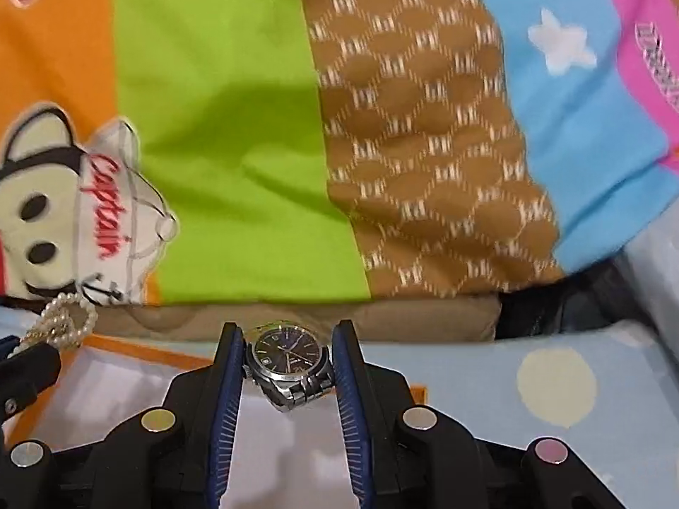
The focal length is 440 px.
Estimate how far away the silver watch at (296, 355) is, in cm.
12.7
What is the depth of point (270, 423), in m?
0.215
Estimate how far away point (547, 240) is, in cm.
24.2
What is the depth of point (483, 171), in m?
0.268
